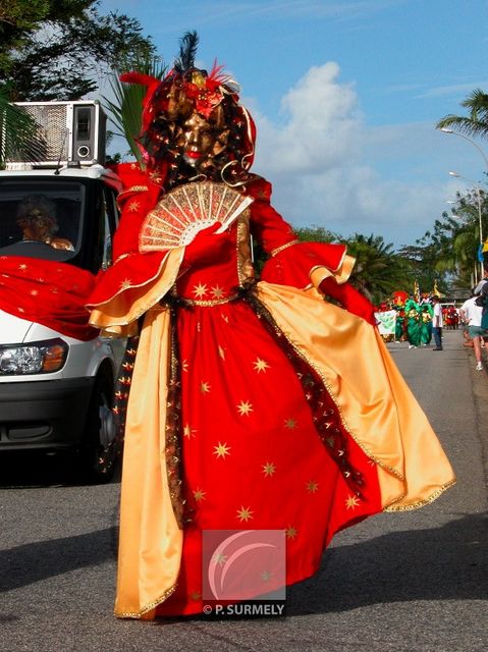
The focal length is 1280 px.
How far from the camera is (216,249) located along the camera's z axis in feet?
16.8

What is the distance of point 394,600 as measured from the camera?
17.5 ft

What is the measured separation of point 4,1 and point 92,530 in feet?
40.2

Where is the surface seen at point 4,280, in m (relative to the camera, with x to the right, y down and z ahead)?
(-1.06, -0.20, 5.67)

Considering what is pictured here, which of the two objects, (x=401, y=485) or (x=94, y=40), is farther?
(x=94, y=40)

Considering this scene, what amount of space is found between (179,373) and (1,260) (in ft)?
4.70

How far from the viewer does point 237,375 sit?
195 inches

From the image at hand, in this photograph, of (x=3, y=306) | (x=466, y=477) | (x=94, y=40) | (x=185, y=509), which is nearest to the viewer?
(x=185, y=509)

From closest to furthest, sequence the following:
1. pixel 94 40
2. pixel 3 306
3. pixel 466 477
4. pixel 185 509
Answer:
1. pixel 185 509
2. pixel 3 306
3. pixel 466 477
4. pixel 94 40

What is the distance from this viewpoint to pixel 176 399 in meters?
4.94

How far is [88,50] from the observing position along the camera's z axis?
2298 centimetres

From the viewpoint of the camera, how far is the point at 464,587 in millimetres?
5559

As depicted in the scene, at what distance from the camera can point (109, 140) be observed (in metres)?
15.4

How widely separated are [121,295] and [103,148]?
5.54 meters

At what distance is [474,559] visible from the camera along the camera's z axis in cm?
618

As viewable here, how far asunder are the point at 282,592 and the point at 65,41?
18.7m

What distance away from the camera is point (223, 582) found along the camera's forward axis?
479cm

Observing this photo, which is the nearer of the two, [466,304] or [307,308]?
[307,308]

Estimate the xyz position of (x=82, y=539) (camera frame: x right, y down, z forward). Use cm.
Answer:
(-87, 114, 688)

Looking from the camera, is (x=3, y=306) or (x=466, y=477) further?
(x=466, y=477)

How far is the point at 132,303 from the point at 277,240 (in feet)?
2.36

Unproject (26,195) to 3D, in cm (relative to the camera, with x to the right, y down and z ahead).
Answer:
(-158, -95, 934)

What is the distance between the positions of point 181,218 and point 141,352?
584 millimetres
